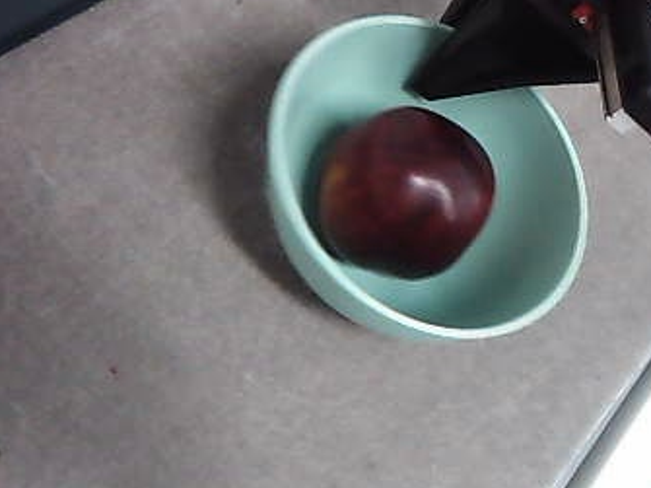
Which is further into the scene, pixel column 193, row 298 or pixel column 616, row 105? I'd go with pixel column 193, row 298.
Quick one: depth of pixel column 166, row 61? 0.351 m.
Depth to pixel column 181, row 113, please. Estimated at 0.344 m.
